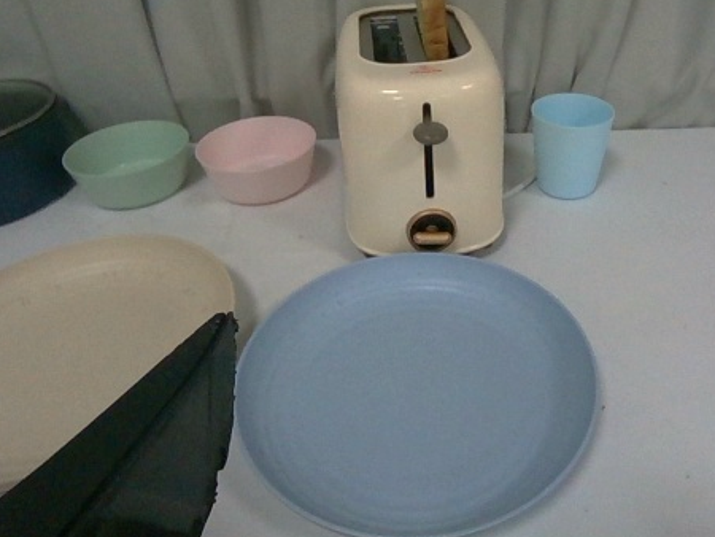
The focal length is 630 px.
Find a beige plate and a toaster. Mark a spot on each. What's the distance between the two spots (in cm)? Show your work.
Beige plate: at (30, 350), depth ≈ 45.5 cm
Toaster: at (420, 119), depth ≈ 45.8 cm
Gap across the image ≈ 32.8 cm
Depth gap = 45.8 - 45.5 = 0.3 cm
Total distance = sqrt(gap across the image^2 + depth gap^2) = sqrt(32.8^2 + 0.3^2) = 32.8 cm
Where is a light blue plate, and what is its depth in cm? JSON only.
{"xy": [415, 393], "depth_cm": 41.2}
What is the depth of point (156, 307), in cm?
48.9
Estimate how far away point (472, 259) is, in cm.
49.2
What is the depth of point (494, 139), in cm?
49.0
